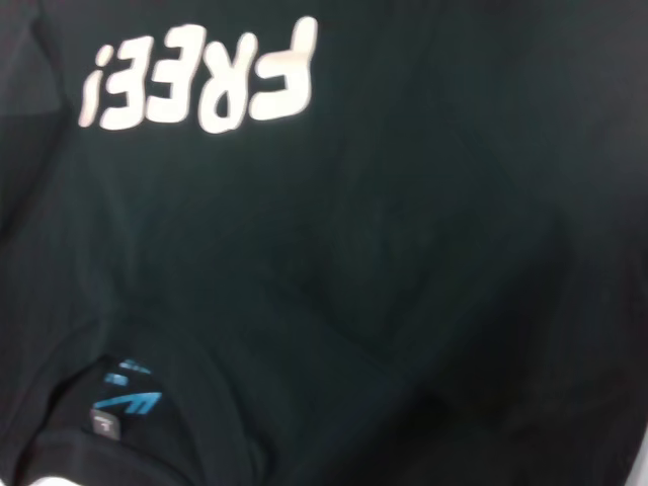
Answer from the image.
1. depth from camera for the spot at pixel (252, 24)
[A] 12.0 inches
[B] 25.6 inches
A
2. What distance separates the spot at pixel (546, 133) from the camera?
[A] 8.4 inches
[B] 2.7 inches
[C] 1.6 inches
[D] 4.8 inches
A
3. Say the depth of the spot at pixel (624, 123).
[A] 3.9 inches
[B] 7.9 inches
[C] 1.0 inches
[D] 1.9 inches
B
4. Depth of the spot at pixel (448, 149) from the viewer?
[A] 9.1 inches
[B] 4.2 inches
A
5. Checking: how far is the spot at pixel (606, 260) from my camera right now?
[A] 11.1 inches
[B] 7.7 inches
B
